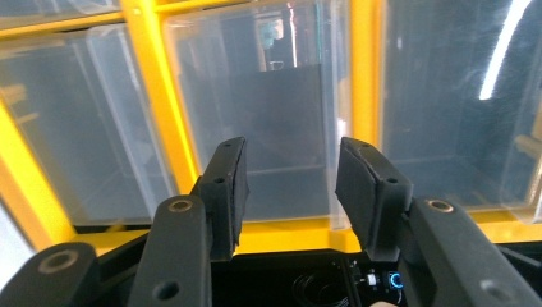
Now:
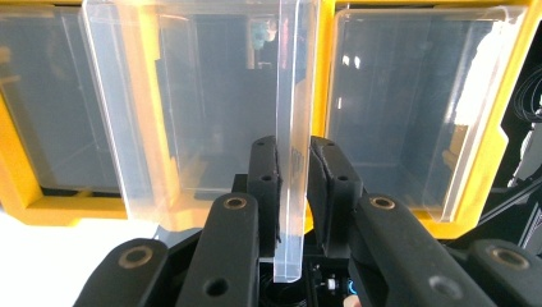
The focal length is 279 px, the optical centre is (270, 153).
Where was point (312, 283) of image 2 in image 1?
[351, 280]
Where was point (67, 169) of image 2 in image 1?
[96, 203]
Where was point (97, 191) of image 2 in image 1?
[130, 224]
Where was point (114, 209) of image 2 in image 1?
hidden
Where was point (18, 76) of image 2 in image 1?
[36, 112]
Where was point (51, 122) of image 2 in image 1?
[75, 156]
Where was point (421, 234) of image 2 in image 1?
on the gripper
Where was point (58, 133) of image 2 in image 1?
[83, 167]
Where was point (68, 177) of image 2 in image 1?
[98, 211]
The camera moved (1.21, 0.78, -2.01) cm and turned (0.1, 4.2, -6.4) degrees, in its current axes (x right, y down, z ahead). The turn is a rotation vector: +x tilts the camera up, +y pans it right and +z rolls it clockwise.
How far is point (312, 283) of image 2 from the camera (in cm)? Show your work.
Match in image 1: (351, 280)
Lens distortion: small
Corrected for the turn = (351, 280) rotated by (-0.1, -4.2, 6.4) degrees = (315, 285)
Shift in x = 315 − 312 = 3 px, too small to triangulate
Depth ≈ 112.5 cm
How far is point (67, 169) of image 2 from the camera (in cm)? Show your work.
Match in image 1: (96, 203)
Lens distortion: small
Corrected for the turn = (96, 203) rotated by (-0.1, -4.2, 6.4) degrees = (61, 184)
Shift in y = 184 − 169 = 15 px
Pixels from centre = 184 − 153 = 31 px
Depth = (focal length × move down − pixels from centre × move ahead) / shift = (279 × 0.78 − 31 × (-2.01)) / 15 = (217.62 − (-62.31)) / 15 = 279.93 / 15 = 18.7 cm
